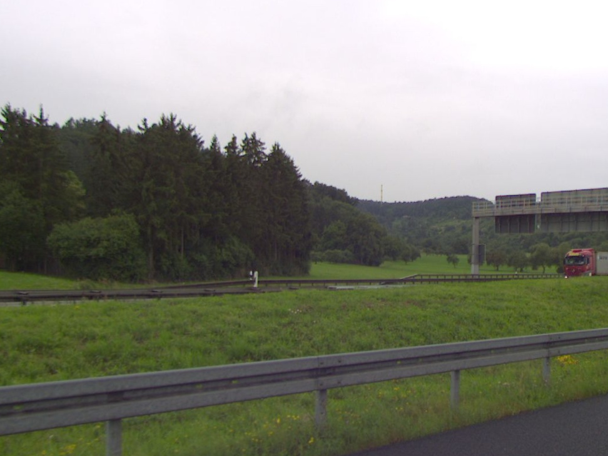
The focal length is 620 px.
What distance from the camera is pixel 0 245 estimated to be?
200 feet

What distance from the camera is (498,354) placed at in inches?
287

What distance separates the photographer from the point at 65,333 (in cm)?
923

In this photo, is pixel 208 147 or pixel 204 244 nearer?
pixel 204 244

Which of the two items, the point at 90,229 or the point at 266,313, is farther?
the point at 90,229

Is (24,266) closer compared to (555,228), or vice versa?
(555,228)

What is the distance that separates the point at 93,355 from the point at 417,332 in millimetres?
6351

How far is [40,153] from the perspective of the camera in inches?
2538

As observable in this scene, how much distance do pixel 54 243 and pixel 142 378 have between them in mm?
56003

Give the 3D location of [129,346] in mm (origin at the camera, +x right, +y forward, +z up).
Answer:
(-2498, 8938, -1638)

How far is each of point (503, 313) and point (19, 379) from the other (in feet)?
36.1

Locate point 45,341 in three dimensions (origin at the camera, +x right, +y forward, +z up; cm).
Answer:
(-360, 877, -154)

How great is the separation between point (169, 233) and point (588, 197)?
137 ft

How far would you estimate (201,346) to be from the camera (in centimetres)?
942

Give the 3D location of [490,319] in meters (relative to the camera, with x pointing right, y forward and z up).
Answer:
(4.28, 13.92, -2.02)

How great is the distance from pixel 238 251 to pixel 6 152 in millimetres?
27211

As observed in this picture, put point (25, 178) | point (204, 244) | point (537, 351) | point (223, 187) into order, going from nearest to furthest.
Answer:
point (537, 351) → point (25, 178) → point (204, 244) → point (223, 187)

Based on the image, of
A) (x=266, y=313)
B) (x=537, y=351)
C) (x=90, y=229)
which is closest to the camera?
(x=537, y=351)

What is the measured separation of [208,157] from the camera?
7638cm

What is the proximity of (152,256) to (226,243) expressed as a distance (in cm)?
1109

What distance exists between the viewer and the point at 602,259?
69.2 metres

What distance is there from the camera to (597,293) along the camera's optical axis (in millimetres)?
20608

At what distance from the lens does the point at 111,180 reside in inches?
2771
